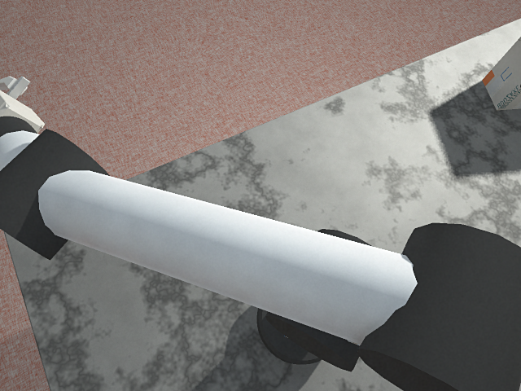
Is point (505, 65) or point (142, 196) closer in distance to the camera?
point (142, 196)

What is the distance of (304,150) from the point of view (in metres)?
0.564

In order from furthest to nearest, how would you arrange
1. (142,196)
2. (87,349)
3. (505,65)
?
(505,65)
(87,349)
(142,196)

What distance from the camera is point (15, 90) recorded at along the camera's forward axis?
414 mm

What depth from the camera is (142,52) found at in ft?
5.925

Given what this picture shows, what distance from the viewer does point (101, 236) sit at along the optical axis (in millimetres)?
268

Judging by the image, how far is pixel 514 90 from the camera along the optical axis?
58.7 centimetres

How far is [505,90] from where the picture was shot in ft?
1.983

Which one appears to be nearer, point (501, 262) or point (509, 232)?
point (501, 262)

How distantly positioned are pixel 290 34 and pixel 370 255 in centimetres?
192.8

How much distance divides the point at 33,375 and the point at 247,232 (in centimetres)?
133.8

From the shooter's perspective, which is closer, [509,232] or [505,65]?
[509,232]

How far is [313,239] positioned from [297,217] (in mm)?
289

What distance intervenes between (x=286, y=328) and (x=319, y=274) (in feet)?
0.319

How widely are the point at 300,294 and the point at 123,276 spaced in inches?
12.67

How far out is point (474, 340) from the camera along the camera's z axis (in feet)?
0.571

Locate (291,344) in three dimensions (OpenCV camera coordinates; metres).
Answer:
(0.034, 0.168, 0.415)

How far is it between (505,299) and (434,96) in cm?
52.7

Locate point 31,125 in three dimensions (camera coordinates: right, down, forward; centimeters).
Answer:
(-24.4, -7.4, 39.3)

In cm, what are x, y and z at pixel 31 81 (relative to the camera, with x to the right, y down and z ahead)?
(-104.5, -51.8, 168.4)

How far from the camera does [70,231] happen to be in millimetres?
280

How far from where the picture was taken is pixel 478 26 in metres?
2.071

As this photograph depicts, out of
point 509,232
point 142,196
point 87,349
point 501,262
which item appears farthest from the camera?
point 509,232
